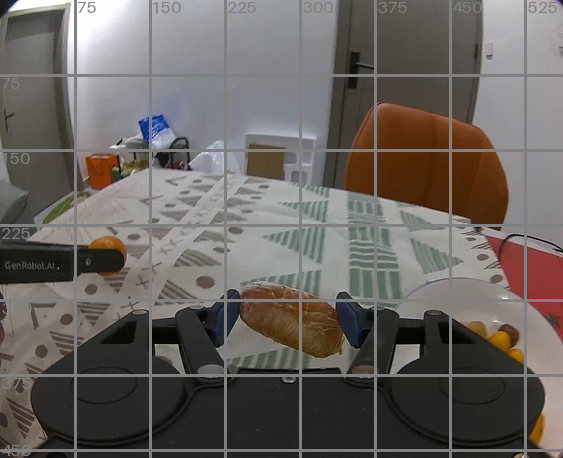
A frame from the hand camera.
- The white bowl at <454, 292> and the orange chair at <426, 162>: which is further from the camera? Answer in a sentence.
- Between the white bowl at <454, 292> and the orange chair at <426, 162>, the one lying at greater depth is the orange chair.
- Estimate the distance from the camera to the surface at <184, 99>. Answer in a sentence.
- The surface at <184, 99> sits 158.8 cm from the camera.
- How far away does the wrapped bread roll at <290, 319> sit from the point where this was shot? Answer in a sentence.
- From where the picture was taken, the wrapped bread roll at <290, 319> is about 12.1 cm away.
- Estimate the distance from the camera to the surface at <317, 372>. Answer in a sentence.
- The surface at <317, 372> sits 5.8 cm from the camera.
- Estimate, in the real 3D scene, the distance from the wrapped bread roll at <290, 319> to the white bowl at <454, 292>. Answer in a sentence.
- The vector from the wrapped bread roll at <290, 319> to the white bowl at <454, 292> has a length of 16.9 cm.
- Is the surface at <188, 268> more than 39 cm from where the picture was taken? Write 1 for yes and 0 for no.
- 0
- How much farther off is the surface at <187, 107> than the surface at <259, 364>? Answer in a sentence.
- Relative to the surface at <259, 364>, the surface at <187, 107> is further back by 144.4 cm.
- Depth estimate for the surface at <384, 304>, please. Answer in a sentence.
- As far as I can tell, the surface at <384, 304> is 23.1 cm from the camera.
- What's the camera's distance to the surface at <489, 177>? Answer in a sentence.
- Along the camera's viewing axis, the surface at <489, 177> is 53.4 cm out.
